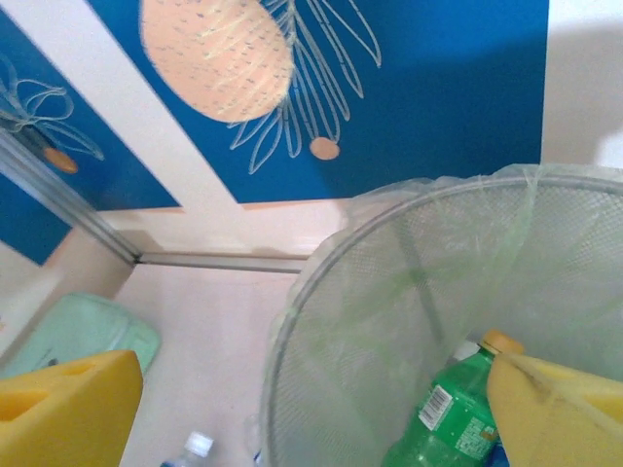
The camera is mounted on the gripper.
From where this photo was taken, how far away is the surface at (447, 116)?
A) 37.4cm B) 18.2cm

A

Could you check if the surface at (176, 347) is closer to the camera than 100cm?
A) Yes B) No

A

Quick check: how far is the surface at (176, 347) from the surface at (125, 59)?
A) 25.7cm B) 44.3cm C) 8.7cm D) 14.9cm

B

Is the separation between the surface at (125, 59) and the camera under 20cm?
A) Yes B) No

B

Let me check the distance from the surface at (447, 116) to the surface at (35, 52).
A) 50.2cm B) 83.5cm C) 139.0cm D) 30.1cm

A

